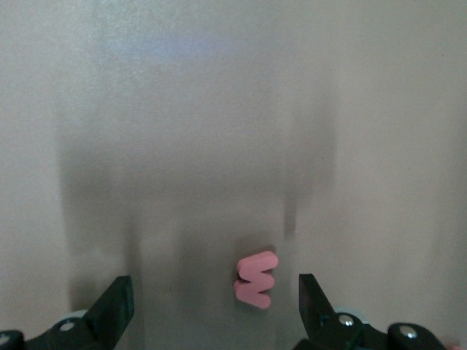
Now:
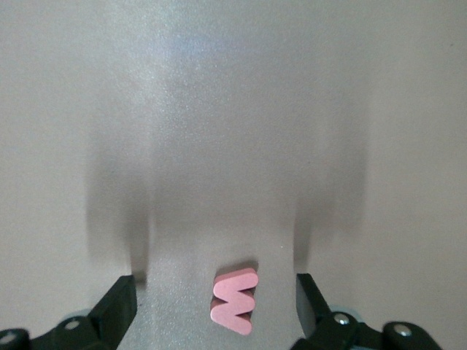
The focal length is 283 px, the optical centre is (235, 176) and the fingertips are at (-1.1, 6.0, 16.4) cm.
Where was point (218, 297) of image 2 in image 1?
[242, 278]
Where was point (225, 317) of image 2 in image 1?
[248, 295]
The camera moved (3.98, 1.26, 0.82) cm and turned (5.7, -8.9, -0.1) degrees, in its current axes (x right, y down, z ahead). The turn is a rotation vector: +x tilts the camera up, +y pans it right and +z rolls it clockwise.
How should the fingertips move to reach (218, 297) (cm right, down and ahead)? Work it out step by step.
In image 1: (242, 278)
Lens distortion: small
Without the rotation = (242, 278) rotated by (-5.7, 8.9, 0.1) degrees = (288, 313)
Disparity in x = 288 - 218 = 70 px
Pixels from centre = 288 - 235 = 53 px
Depth = (focal length * move right - pixels from centre * move ahead) / disparity = (283 * 3.98 - 53 * 0.82) / 70 = (1126.34 - 43.46) / 70 = 1082.88 / 70 = 15.5 cm
Right of the camera = (x - centre x) * depth / focal length = (218 - 235) * 15.5 / 283 = -0.9 cm
Down from the camera = (y - centre y) * depth / focal length = (297 - 176) * 15.5 / 283 = 6.6 cm
Offset = (right, down, depth) - fingertips = (-0.9, 6.6, 15.5) - (-1.1, 6.0, 16.4) = (0.2, 0.6, -0.9) cm
Between the fingers? yes
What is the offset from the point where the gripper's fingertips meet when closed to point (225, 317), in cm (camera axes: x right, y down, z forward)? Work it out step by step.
In image 1: (248, 295)
Lens distortion: small
Without the rotation = (248, 295) rotated by (-5.7, 8.9, 0.1) degrees = (294, 333)
Disparity in x = 294 - 225 = 69 px
Pixels from centre = 294 - 235 = 59 px
Depth = (focal length * move right - pixels from centre * move ahead) / disparity = (283 * 3.98 - 59 * 0.82) / 69 = (1126.34 - 48.38) / 69 = 1077.96 / 69 = 15.6 cm
Right of the camera = (x - centre x) * depth / focal length = (225 - 235) * 15.6 / 283 = -0.6 cm
Down from the camera = (y - centre y) * depth / focal length = (317 - 176) * 15.6 / 283 = 7.8 cm
Offset = (right, down, depth) - fingertips = (-0.6, 7.8, 15.6) - (-1.1, 6.0, 16.4) = (0.5, 1.8, -0.8) cm
Between the fingers? no
